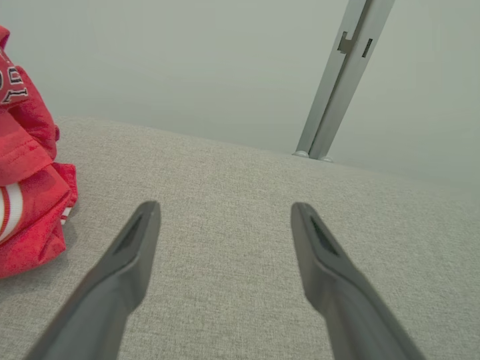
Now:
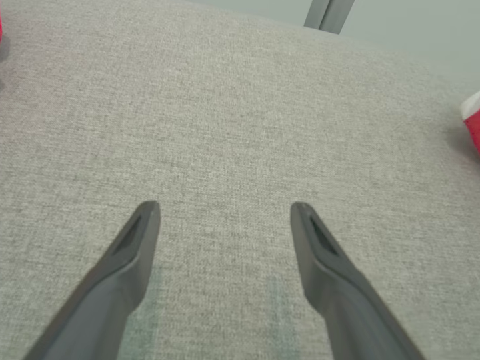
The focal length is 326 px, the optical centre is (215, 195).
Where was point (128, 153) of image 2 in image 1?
[165, 290]
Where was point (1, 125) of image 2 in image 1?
[80, 269]
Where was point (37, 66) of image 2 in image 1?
[100, 217]
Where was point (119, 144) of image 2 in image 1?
[159, 283]
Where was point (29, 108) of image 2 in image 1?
[97, 254]
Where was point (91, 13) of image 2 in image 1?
[135, 163]
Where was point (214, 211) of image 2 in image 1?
[225, 338]
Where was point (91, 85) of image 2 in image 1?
hidden
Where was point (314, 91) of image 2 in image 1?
hidden
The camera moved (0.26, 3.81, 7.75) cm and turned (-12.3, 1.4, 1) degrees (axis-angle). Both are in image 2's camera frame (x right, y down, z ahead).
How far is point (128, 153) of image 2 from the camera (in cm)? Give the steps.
Same point in image 1: (165, 290)
Lens distortion: small
With the camera's turn undone = (165, 290) rotated by (12.3, -1.4, -1) degrees = (160, 219)
Parallax in y = 219 - 153 = 66 px
Pixels from centre = 219 - 195 = 24 px
Depth = (focal length × move down - pixels from centre × move ahead) / parallax = (326 × 3.81 - 24 × 7.75) / 66 = (1242.06 - 186) / 66 = 1056.06 / 66 = 16.0 cm
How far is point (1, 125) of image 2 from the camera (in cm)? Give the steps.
Same point in image 1: (80, 269)
Lens distortion: small
With the camera's turn undone = (80, 269) rotated by (12.3, -1.4, -1) degrees = (75, 201)
Parallax in y = 201 - 125 = 76 px
Pixels from centre = 201 - 195 = 6 px
Depth = (focal length × move down - pixels from centre × move ahead) / parallax = (326 × 3.81 - 6 × 7.75) / 76 = (1242.06 - 46.5) / 76 = 1195.56 / 76 = 15.7 cm
